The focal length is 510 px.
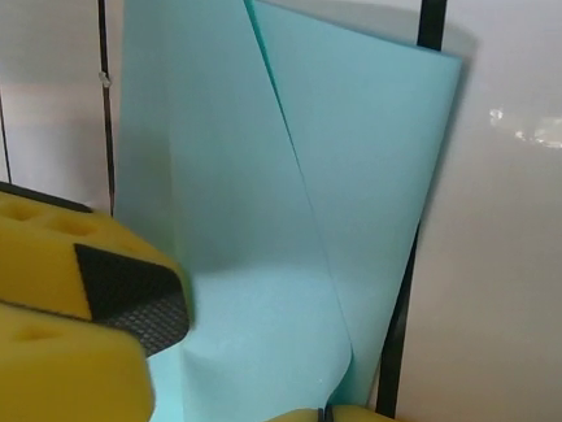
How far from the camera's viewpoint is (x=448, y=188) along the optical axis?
6.9 centimetres

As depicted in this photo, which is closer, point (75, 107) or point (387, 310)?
point (387, 310)

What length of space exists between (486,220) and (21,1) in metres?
0.17

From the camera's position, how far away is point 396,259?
0.253 ft

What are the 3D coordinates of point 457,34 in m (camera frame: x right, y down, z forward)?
(0.023, -0.023, 0.065)

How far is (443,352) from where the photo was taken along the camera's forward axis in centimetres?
7.3

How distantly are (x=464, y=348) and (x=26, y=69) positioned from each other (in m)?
0.18

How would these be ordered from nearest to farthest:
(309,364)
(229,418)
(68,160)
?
(309,364)
(229,418)
(68,160)

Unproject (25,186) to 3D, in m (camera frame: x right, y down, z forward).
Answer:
(-0.101, -0.009, 0.210)

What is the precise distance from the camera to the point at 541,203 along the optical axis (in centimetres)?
6.0

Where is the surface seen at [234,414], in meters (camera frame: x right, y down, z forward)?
(-0.011, 0.047, 0.115)

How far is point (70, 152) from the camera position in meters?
0.17

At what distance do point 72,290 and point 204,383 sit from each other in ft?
0.13

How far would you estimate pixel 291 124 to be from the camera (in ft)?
0.29

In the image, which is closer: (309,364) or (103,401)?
(103,401)

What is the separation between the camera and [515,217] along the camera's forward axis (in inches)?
2.46

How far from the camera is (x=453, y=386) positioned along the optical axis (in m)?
0.07

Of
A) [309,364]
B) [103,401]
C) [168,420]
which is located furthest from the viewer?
[168,420]

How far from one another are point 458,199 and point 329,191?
24 millimetres

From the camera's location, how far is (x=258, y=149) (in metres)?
0.10

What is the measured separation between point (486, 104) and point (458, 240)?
0.060ft

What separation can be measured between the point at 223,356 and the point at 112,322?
0.03 metres

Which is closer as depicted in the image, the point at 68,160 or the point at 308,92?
the point at 308,92
